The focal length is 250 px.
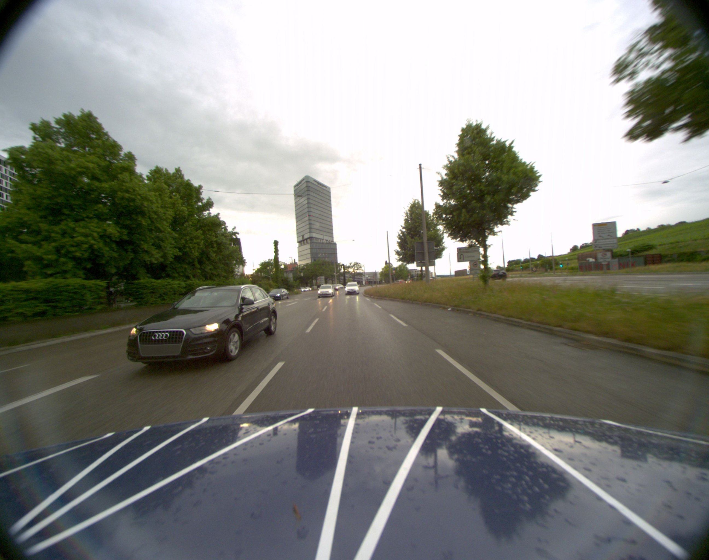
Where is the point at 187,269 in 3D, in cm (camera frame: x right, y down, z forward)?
(-1522, -119, 2245)

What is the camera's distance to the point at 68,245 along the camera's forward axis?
12480mm

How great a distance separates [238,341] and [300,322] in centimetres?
524

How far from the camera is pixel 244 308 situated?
5.92 metres

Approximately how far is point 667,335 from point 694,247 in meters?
72.1

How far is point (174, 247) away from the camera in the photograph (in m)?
21.6

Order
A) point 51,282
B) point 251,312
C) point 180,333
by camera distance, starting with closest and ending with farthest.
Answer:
point 180,333 → point 251,312 → point 51,282

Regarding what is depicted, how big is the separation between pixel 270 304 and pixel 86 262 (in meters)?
13.2

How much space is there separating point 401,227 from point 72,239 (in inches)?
988

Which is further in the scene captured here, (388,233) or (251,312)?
(388,233)

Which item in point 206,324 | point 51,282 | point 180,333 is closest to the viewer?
point 180,333

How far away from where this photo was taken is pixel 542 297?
31.8 feet

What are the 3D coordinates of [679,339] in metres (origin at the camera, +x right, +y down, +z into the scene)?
(6.00, 1.05, 4.63)

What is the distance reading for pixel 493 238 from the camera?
1530cm

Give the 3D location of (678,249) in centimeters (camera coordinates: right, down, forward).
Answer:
(6410, -656, 4951)

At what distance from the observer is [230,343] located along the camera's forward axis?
5134 millimetres

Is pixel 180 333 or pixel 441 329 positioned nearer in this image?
pixel 180 333

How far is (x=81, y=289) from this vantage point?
11616mm

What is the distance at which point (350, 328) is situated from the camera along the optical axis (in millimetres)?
9121

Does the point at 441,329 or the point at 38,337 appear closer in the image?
the point at 441,329

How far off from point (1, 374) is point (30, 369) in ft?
1.62

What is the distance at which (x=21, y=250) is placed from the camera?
11.2 m

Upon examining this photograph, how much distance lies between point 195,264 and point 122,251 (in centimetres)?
748
